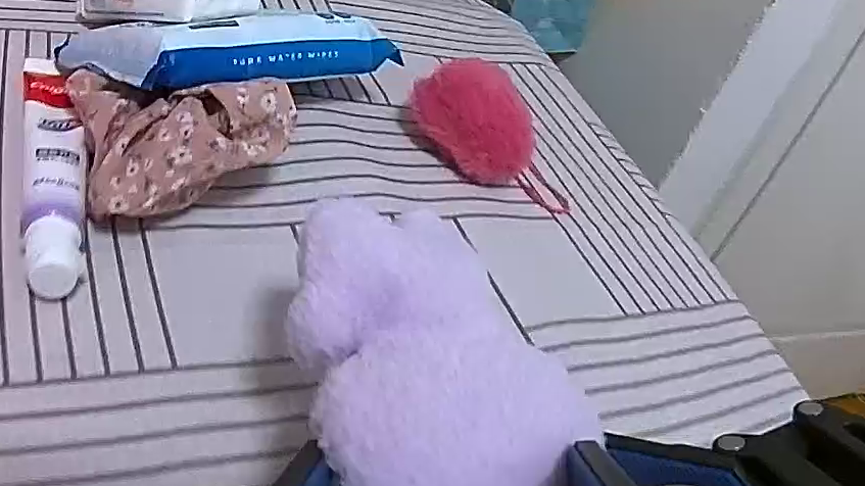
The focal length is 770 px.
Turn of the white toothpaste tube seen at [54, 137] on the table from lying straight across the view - 66 deg
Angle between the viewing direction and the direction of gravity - 52 deg
